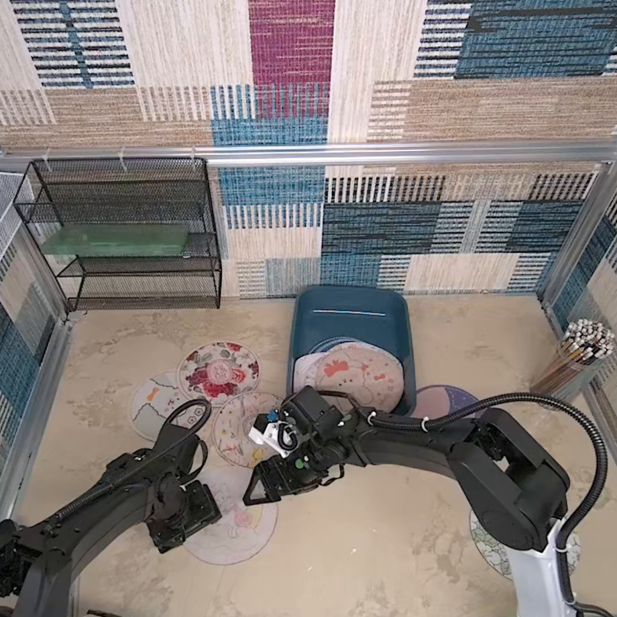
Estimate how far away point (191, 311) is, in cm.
122.6
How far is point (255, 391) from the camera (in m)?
1.071
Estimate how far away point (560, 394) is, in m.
0.999
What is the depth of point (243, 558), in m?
0.857
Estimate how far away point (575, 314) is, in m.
1.173
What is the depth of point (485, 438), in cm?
57.0
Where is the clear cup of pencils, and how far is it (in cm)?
(587, 343), 90.1 cm
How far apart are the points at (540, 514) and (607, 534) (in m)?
0.470
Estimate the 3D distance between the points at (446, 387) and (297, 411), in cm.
42.0
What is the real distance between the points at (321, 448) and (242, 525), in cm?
24.6
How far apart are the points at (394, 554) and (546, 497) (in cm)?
38.1
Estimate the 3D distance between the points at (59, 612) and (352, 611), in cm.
50.4
